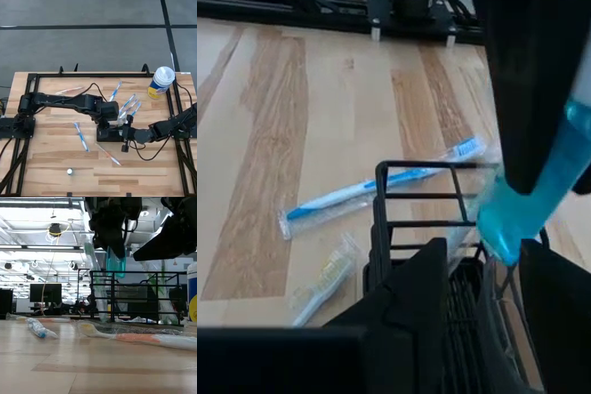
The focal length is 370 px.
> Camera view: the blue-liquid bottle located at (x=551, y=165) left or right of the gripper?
right
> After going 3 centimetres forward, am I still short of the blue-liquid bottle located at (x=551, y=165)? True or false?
false
